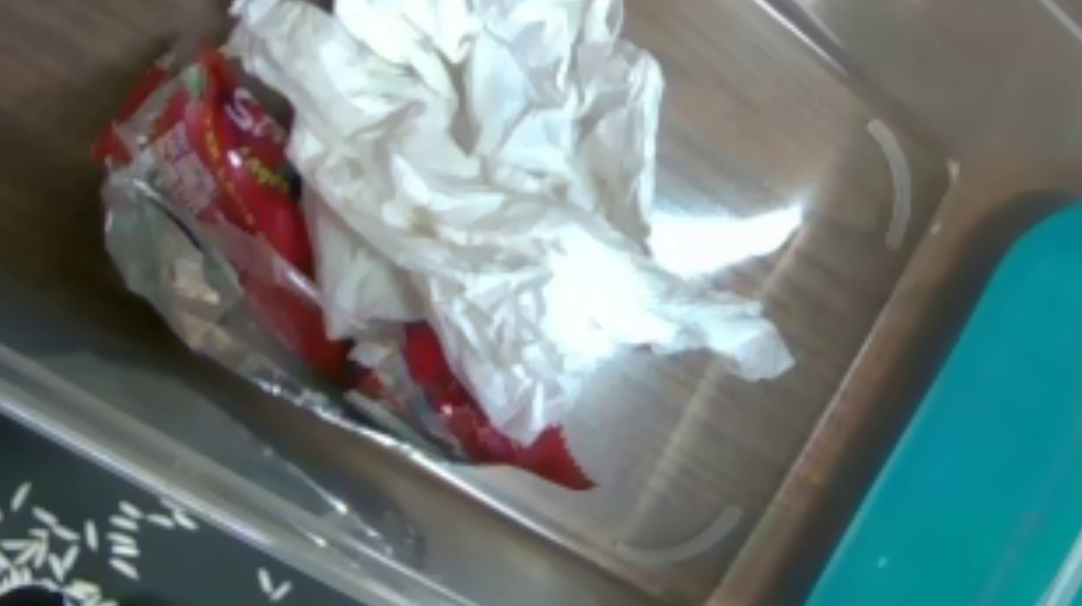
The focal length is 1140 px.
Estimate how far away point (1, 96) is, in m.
0.260
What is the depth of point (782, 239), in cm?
33.9
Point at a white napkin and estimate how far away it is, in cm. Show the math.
Pixel: (470, 89)
Opposite edges: (309, 199), (655, 64)
Apparent size = sqrt((655 - 309)**2 + (199 - 64)**2) = 371 px
Physical size ~ 8.7 cm
Depth = focal length * physical size / apparent size = 1140 * 8.7 / 371 = 26.7 cm
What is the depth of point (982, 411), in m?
0.360
